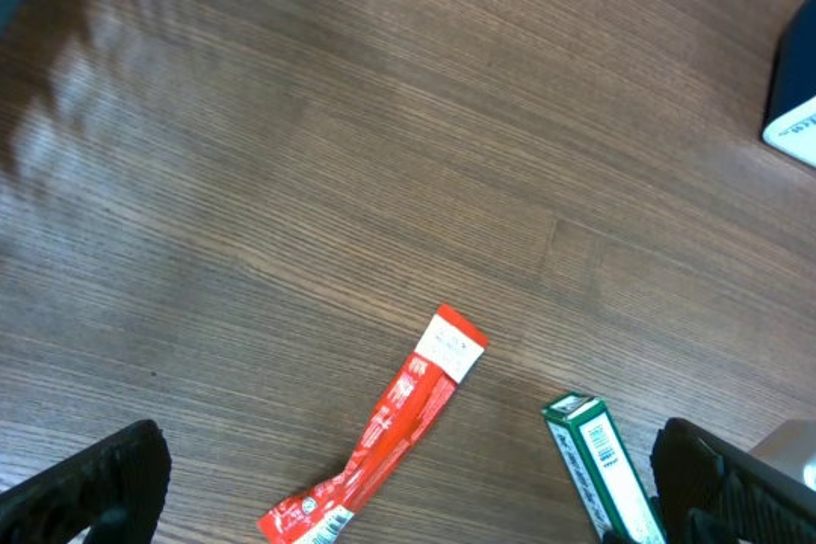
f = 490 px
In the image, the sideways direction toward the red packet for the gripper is left.
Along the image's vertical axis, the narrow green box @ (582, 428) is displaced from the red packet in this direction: up.
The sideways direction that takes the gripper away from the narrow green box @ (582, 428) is left.
